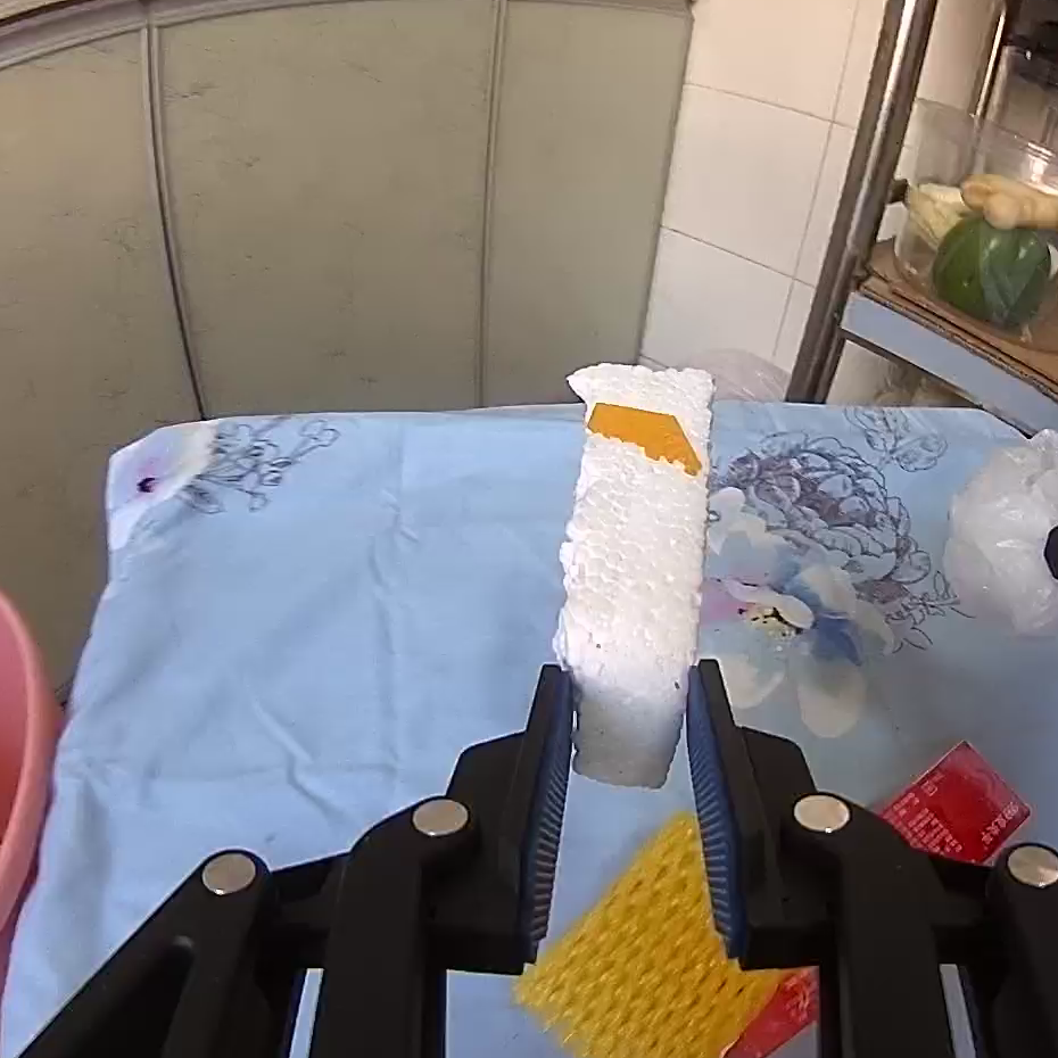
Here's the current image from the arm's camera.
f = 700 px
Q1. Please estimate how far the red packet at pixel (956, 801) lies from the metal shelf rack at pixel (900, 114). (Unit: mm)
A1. ~472 millimeters

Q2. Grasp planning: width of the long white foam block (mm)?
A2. ~26 millimeters

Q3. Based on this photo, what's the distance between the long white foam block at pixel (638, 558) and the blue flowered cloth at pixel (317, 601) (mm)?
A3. ~186 millimeters

